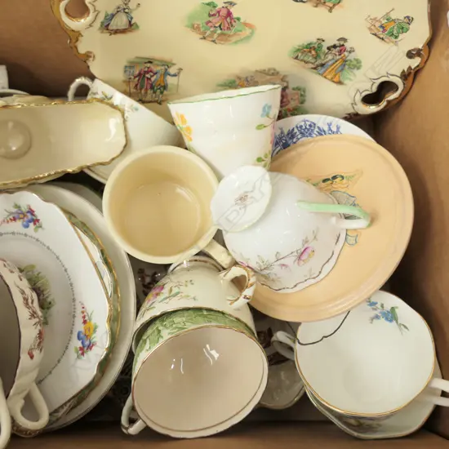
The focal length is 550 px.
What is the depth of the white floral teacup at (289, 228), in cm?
38.3
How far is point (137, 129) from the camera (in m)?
0.414
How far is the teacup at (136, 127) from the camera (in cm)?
44.6
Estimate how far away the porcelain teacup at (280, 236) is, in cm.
38.3
